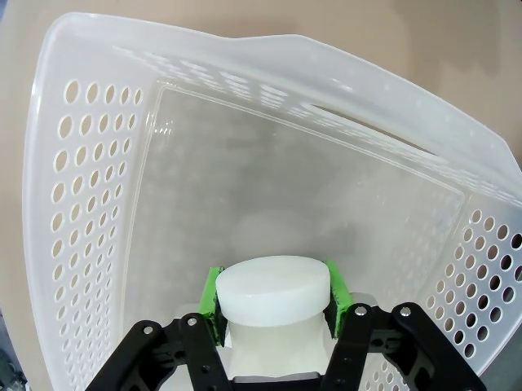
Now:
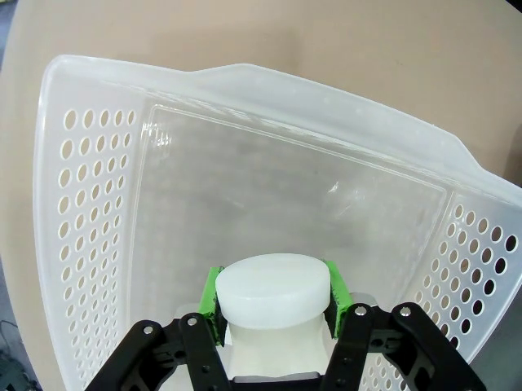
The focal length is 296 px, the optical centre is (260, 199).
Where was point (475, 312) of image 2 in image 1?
[493, 319]
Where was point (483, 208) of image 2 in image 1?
[503, 214]
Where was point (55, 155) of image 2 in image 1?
[52, 134]
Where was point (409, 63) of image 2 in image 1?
[436, 61]
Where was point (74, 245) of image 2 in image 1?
[68, 239]
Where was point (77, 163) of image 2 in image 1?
[76, 144]
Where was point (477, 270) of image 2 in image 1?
[496, 277]
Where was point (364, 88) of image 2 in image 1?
hidden
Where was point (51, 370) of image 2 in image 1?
[37, 367]
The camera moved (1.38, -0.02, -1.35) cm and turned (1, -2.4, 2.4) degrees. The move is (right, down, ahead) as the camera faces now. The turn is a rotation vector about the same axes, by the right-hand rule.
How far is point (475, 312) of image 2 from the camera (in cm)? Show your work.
Same point in image 1: (493, 319)
Lens distortion: too large to triangulate
Depth by eye: about 11.5 cm
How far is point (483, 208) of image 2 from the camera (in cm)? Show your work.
Same point in image 1: (503, 214)
Lens distortion: too large to triangulate
Depth by eye: about 12.5 cm
